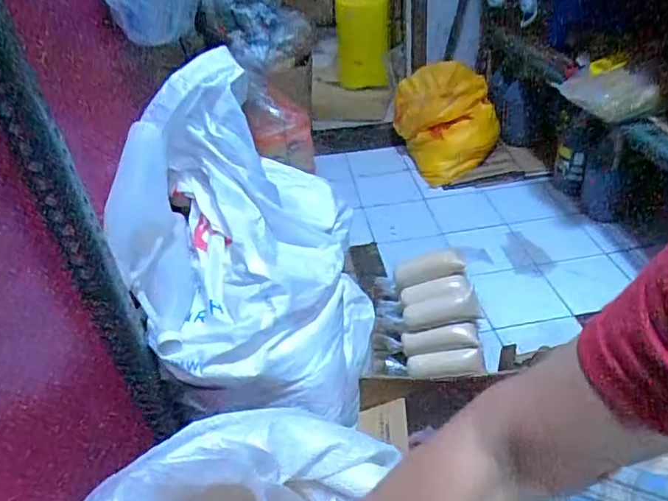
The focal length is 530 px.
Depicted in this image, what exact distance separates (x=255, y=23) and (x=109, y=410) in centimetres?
128.5

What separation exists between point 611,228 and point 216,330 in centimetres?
120.1

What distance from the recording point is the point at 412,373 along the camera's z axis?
38.45 inches

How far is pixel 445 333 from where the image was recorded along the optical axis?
3.088 feet

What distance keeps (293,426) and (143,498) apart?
0.119m

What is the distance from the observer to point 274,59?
1784mm

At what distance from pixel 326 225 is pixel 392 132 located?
1.075m

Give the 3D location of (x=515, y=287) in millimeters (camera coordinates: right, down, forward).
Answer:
(497, 102, 1418)

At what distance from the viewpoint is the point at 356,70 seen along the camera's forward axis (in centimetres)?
224.9

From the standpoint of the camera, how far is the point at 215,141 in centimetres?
76.7

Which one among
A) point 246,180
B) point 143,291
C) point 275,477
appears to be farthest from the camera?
point 246,180

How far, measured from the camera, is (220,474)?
40.7 cm

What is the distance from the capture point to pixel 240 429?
42.2cm

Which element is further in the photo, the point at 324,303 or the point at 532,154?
the point at 532,154

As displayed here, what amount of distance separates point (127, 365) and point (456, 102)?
144.6 cm

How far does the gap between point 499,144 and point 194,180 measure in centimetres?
122.4

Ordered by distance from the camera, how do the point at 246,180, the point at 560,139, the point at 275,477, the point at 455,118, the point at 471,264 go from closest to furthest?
the point at 275,477 → the point at 246,180 → the point at 471,264 → the point at 560,139 → the point at 455,118

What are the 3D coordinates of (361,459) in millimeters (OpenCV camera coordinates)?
(24, 176, 444)

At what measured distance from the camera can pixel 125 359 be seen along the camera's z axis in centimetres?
70.6

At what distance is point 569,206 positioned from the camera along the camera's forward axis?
152.2 cm

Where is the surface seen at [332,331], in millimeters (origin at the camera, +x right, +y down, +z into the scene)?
(-2, 120, 787)

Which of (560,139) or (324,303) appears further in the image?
(560,139)
